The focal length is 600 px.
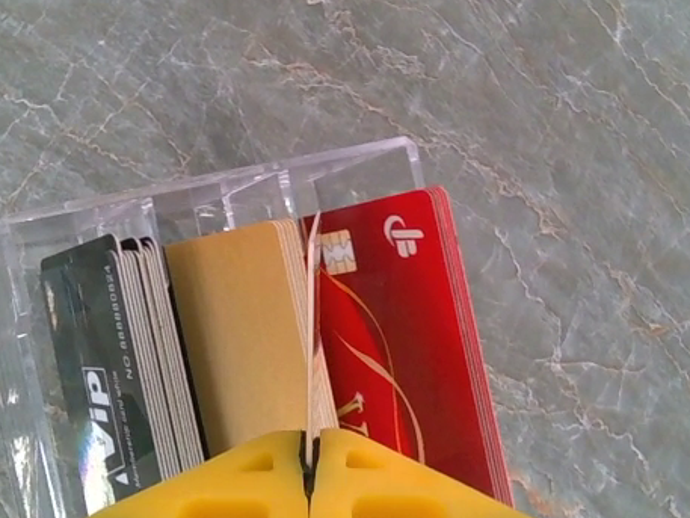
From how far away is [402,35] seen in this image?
223 mm

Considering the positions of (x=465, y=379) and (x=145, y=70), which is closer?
(x=465, y=379)

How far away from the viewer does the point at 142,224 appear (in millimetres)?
136

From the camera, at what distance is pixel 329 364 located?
0.158 metres

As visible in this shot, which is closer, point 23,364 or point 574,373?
point 23,364

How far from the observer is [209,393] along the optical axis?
0.153m

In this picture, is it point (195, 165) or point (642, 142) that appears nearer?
point (195, 165)

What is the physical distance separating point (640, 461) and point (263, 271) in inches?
7.74

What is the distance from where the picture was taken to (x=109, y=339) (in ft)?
0.442

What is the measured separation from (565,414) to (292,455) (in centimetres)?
18.7

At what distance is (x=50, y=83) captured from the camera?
177 millimetres

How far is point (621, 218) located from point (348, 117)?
127mm

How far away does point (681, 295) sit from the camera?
0.266 m

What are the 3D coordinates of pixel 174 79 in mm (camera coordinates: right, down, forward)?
(-57, -60, 191)

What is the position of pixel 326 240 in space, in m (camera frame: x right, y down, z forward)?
(-0.005, -0.005, 0.155)

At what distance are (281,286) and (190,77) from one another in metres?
0.093

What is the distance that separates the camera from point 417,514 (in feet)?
0.237

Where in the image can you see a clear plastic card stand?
(203,192)
